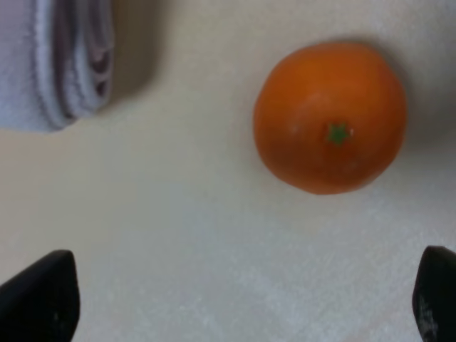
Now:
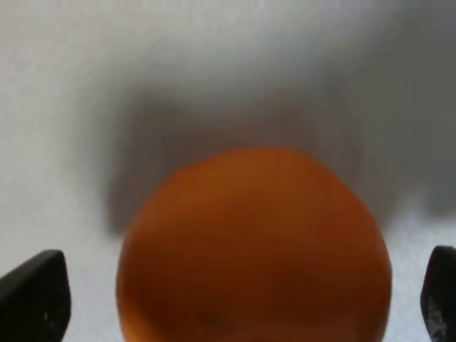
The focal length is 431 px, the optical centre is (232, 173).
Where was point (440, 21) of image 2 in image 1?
[443, 18]
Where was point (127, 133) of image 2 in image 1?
[255, 42]
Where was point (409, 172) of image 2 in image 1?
[412, 106]
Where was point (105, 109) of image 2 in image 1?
[248, 24]
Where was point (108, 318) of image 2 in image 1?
[203, 166]
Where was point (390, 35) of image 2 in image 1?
[415, 19]
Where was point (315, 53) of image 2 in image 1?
[373, 19]
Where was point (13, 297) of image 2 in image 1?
on the gripper
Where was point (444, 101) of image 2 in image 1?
[439, 65]
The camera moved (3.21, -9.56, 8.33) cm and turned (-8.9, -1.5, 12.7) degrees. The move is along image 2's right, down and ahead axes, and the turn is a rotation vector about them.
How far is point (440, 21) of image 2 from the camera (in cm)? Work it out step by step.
Same point in image 1: (443, 18)
Lens distortion: small
With the camera's turn undone = (443, 18) rotated by (8.9, 1.5, -12.7) degrees = (424, -115)
Shift in y = -115 - 21 = -136 px
Pixels from centre = -115 - 173 = -288 px
Depth = (focal length * move down - pixels from centre * move ahead) / shift = (431 * (-9.56) - (-288) * 8.33) / (-136) = (-4120.36 - (-2399.04)) / (-136) = -1721.32 / (-136) = 12.7 cm
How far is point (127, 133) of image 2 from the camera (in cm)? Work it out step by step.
Same point in image 1: (255, 42)
Lens distortion: small
With the camera's turn undone = (255, 42) rotated by (8.9, 1.5, -12.7) degrees = (229, -38)
Shift in y = -38 - 133 = -171 px
Pixels from centre = -38 - 173 = -211 px
Depth = (focal length * move down - pixels from centre * move ahead) / shift = (431 * (-9.56) - (-211) * 8.33) / (-171) = (-4120.36 - (-1757.63)) / (-171) = -2362.73 / (-171) = 13.8 cm
